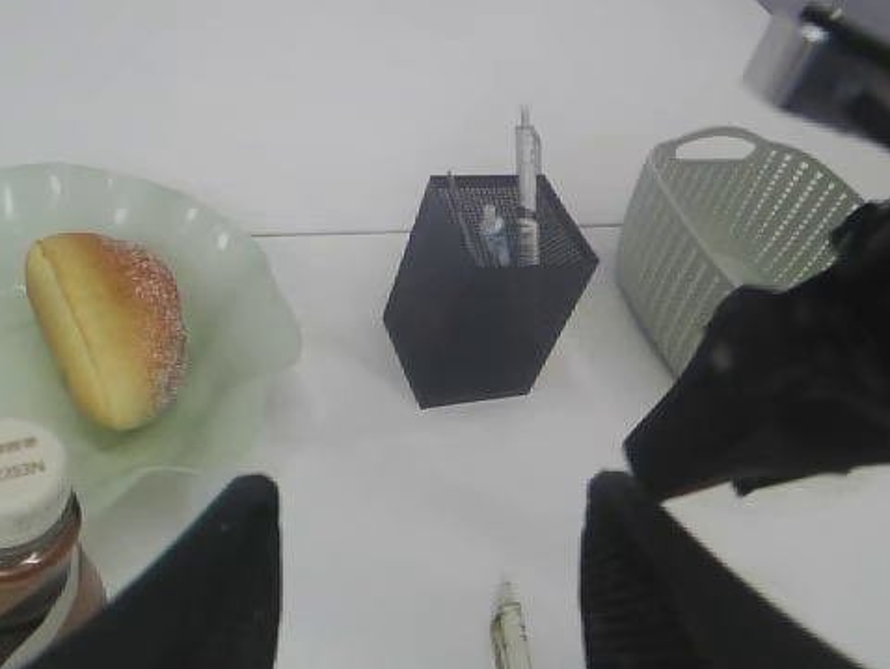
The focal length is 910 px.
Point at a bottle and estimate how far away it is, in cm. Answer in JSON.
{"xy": [15, 587], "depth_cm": 25.4}
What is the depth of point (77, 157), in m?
0.583
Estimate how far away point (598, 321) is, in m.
0.600
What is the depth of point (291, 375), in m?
0.503
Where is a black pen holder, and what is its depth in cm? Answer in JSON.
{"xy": [475, 327], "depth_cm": 46.5}
